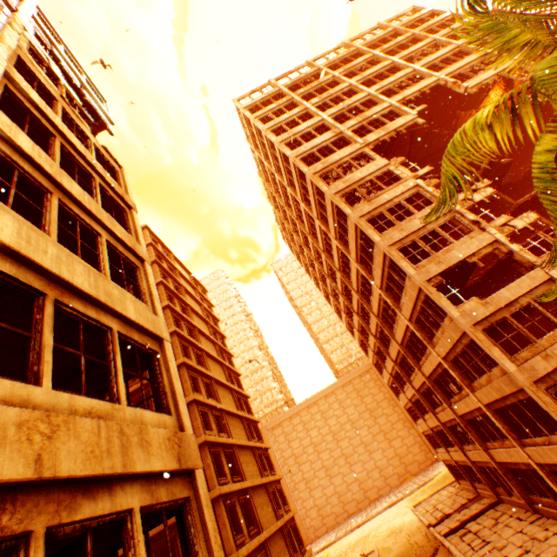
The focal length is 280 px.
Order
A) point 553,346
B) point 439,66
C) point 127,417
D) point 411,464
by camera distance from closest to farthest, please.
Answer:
1. point 127,417
2. point 553,346
3. point 439,66
4. point 411,464

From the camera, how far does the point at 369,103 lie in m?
26.9

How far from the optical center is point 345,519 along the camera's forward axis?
146 ft

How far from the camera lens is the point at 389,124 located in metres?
22.9

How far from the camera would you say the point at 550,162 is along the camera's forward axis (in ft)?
17.0

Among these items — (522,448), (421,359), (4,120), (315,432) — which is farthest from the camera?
(315,432)

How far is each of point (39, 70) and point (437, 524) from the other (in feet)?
127

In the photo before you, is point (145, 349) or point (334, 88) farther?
point (334, 88)

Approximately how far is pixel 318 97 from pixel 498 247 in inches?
869

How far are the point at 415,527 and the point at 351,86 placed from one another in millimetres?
43486

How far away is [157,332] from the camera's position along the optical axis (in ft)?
22.4

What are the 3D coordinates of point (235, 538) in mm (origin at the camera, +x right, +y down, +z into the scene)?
(-2462, 14845, 15914)

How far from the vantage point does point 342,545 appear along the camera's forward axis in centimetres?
3281

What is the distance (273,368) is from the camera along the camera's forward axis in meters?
79.6

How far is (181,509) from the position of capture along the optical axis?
5000 mm

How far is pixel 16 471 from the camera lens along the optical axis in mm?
2574

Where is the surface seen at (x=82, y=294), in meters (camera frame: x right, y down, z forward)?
(-3.54, 0.29, 5.03)

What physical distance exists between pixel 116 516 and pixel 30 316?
3847 millimetres

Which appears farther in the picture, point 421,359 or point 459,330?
point 421,359

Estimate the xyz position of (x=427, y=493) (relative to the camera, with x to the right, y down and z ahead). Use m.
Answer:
(18.26, 26.35, 34.06)

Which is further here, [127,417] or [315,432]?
[315,432]

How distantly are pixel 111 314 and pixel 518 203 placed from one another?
28.4 metres

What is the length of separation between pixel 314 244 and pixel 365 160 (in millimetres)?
10148
